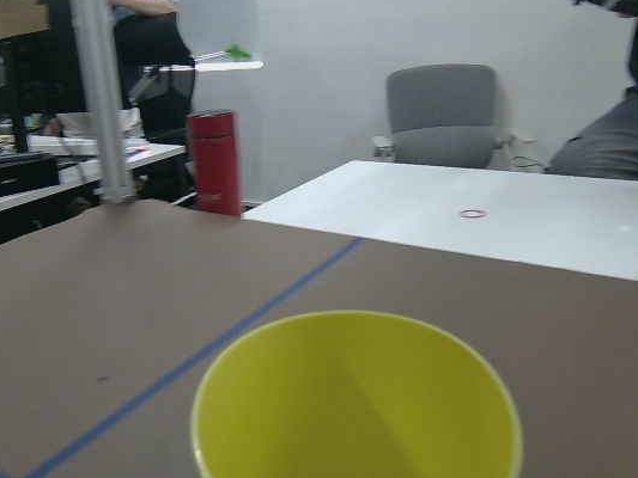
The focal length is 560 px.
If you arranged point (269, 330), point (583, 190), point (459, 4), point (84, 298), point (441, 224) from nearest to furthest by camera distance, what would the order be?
point (269, 330) → point (84, 298) → point (441, 224) → point (583, 190) → point (459, 4)

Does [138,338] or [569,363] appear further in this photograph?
[138,338]

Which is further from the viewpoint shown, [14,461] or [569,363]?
[569,363]

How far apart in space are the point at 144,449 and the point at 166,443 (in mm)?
13

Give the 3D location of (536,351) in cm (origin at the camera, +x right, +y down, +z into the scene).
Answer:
(14.6, 7.6, 37.8)

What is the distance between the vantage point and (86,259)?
1.964 ft

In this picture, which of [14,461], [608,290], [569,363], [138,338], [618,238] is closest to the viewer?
[14,461]

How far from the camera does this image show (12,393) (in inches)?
14.77

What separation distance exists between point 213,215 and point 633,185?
76.8cm

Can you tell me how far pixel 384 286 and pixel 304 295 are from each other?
7.0cm

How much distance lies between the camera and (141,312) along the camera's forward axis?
0.47 m

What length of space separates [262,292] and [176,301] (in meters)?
0.07

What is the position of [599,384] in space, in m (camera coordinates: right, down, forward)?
(0.170, 0.088, 0.343)

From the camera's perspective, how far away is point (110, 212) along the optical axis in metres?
0.76

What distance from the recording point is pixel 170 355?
405 millimetres

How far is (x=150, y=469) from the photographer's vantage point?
0.996ft

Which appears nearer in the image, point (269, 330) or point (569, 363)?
point (269, 330)

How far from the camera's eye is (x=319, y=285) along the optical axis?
1.628 ft

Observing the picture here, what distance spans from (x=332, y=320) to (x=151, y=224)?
59.3 cm

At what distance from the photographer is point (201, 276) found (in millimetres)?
526

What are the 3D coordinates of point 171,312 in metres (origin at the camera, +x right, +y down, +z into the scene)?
(-0.124, 0.062, 0.465)

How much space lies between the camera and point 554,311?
0.43 m

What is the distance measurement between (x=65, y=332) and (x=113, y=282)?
0.304 ft
